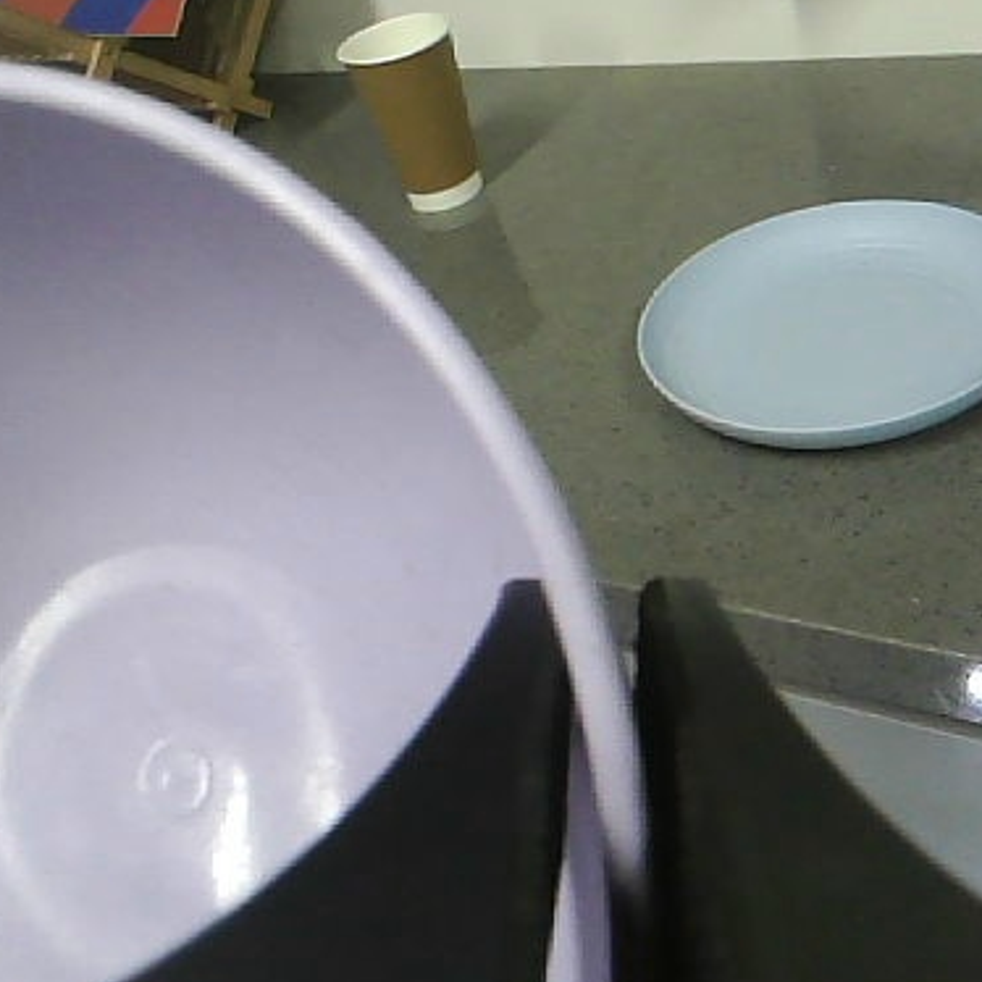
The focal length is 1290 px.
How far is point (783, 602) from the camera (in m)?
0.584
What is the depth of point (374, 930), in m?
0.064
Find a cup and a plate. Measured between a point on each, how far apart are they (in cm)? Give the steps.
Cup: at (405, 69), depth ≈ 94.0 cm
Plate: at (836, 324), depth ≈ 74.5 cm
Gap across the image ≈ 33.7 cm
Depth gap = 94.0 - 74.5 = 19.5 cm
Straight-line distance = sqrt(gap across the image^2 + depth gap^2) = sqrt(33.7^2 + 19.5^2) = 38.9 cm
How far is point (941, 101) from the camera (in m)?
0.970
